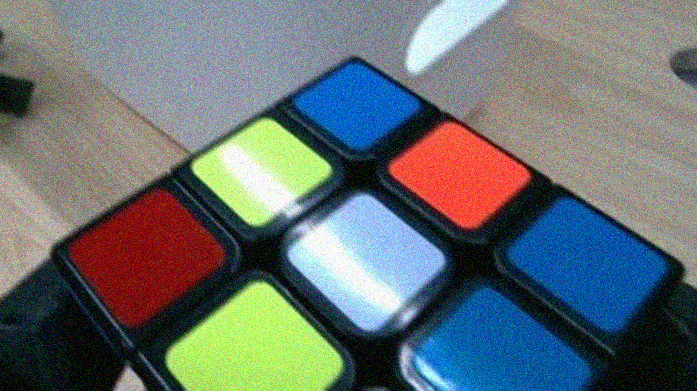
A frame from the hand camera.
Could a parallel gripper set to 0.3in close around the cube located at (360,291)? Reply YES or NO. NO.
